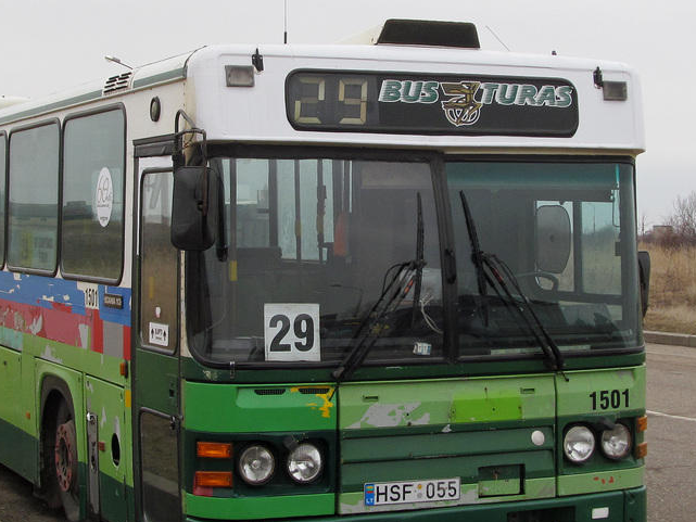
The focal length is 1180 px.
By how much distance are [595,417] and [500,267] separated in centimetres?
92

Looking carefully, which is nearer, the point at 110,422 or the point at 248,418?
the point at 248,418

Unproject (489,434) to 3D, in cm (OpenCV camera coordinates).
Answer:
(68, 83, 575)

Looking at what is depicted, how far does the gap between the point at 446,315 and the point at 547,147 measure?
106 centimetres

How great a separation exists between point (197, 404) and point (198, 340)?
294 millimetres

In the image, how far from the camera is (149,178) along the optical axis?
6.11m

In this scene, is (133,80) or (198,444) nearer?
(198,444)

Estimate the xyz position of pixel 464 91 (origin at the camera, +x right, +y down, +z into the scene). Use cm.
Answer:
(58, -85, 592)

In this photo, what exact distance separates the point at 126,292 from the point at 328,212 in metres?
1.40

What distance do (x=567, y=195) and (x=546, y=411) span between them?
1107mm

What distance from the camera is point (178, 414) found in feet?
18.4

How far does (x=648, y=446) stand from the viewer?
10351 mm

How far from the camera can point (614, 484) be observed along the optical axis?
19.8 ft

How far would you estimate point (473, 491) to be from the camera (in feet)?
18.8

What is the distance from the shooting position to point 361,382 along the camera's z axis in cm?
550

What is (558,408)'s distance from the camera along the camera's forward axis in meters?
5.87

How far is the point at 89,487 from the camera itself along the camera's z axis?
705 centimetres

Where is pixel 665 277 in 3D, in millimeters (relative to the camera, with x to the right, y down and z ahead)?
(7854, 396, 29550)

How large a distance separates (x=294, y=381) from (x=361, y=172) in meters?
1.05

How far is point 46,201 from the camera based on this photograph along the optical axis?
787cm
